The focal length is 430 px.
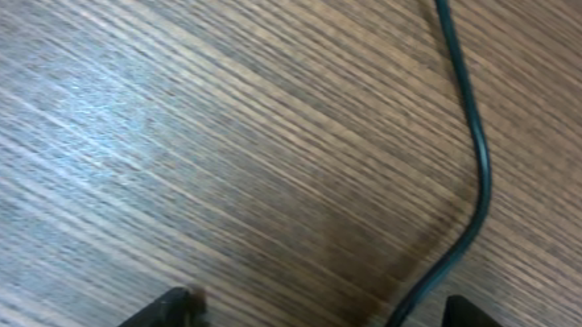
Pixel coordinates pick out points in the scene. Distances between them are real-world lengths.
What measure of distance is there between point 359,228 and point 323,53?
4.8cm

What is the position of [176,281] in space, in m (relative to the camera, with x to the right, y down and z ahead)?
(-0.027, 0.028, 0.105)

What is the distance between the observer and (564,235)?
119mm

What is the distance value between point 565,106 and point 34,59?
0.478ft

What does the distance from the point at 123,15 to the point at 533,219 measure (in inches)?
4.90

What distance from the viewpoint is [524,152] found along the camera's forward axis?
120 mm

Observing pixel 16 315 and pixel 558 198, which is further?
pixel 558 198

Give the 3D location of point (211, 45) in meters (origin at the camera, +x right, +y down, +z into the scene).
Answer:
(-0.020, -0.030, 0.112)

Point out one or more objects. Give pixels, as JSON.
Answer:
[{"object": "loose strand", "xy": [471, 121]}]

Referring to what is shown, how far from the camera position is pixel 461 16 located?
4.82 inches

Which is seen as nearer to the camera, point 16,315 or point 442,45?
point 16,315

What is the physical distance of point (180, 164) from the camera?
0.11 metres

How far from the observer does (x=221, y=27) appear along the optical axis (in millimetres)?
113

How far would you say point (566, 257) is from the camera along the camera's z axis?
0.12m

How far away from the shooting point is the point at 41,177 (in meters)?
0.10

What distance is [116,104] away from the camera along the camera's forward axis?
10.7cm
